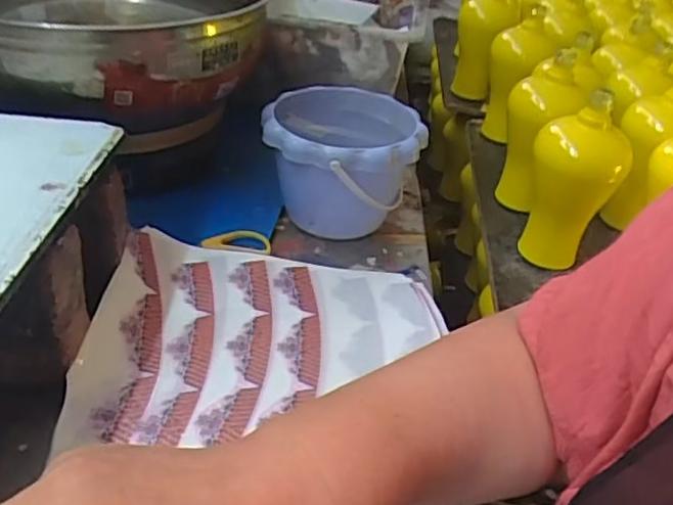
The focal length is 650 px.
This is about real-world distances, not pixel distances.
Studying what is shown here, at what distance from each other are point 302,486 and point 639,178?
75.0cm

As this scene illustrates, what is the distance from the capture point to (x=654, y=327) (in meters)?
0.257

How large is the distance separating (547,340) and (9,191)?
1.132 ft

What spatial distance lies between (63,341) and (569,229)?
547mm

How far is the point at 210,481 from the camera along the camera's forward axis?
0.216m

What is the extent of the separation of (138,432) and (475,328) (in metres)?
0.237

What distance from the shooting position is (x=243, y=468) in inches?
9.01

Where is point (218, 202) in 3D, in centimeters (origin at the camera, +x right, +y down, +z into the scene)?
(-12.5, -5.2, 68.4)

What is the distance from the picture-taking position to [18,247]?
382 millimetres

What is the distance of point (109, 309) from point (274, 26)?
43.2 cm

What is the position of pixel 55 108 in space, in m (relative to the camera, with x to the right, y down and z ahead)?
(-0.249, -0.127, 0.574)

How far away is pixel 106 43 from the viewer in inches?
20.15

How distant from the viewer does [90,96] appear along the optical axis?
21.38 inches

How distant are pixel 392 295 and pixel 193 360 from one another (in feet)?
0.625

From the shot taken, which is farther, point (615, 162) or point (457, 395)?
point (615, 162)

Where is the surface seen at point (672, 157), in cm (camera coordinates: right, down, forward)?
(37.2, -10.5, 71.6)

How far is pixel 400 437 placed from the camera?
269mm

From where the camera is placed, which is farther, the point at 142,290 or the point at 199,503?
the point at 142,290

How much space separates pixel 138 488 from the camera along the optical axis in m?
0.198

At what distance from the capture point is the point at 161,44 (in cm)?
53.1

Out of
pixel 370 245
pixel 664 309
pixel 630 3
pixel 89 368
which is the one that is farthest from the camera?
pixel 630 3

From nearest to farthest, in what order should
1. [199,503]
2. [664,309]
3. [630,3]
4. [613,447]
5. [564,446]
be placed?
1. [199,503]
2. [664,309]
3. [613,447]
4. [564,446]
5. [630,3]

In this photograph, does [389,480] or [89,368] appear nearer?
[389,480]
